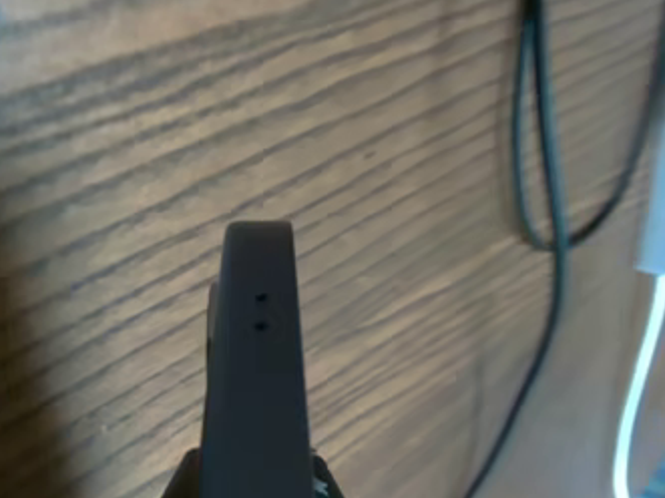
| which farther the spot at pixel (15,139) or the spot at pixel (585,464) | spot at pixel (585,464) |
| the spot at pixel (382,328) depth (meters) | 0.225 |
| the spot at pixel (461,43) or the spot at pixel (163,466) in front | spot at pixel (163,466) |
| real distance the spot at pixel (163,466) to the spot at pixel (15,139) (meters) | 0.090 |
| the spot at pixel (469,201)/the spot at pixel (394,233) closer to camera | spot at pixel (394,233) |
| the spot at pixel (461,43) distance from the spot at pixel (585,464) (meters) | 0.397 |
